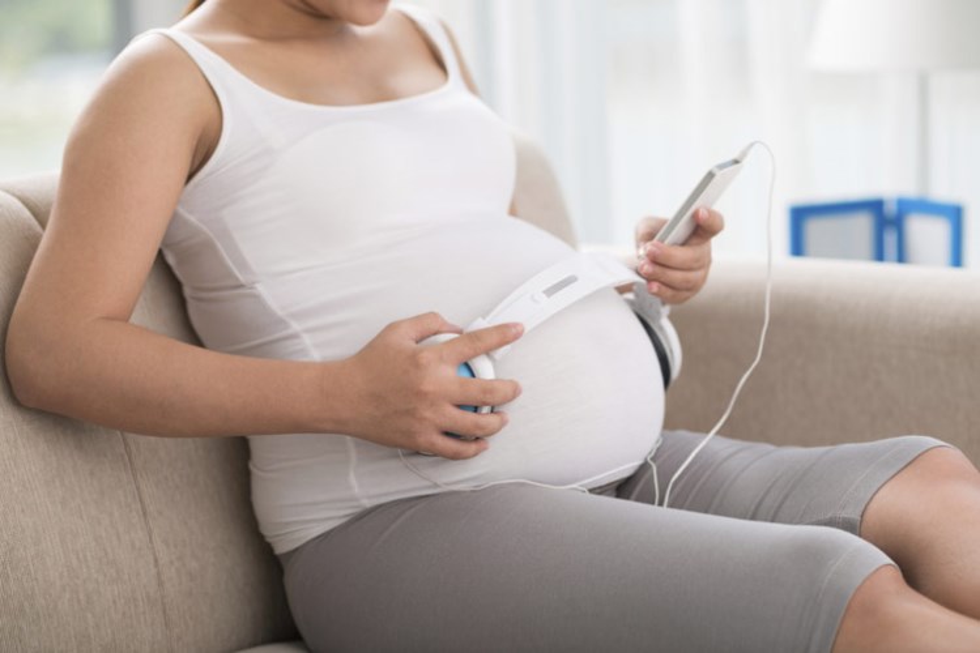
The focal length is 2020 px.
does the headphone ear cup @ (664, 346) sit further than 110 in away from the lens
no
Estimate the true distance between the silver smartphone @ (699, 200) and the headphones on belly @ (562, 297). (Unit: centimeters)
16.4 cm
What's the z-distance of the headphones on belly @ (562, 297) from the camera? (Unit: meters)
1.670 m
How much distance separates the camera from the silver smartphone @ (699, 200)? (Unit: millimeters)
1742 mm
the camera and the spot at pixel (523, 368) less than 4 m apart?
yes
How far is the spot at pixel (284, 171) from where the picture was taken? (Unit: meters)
1.697 m
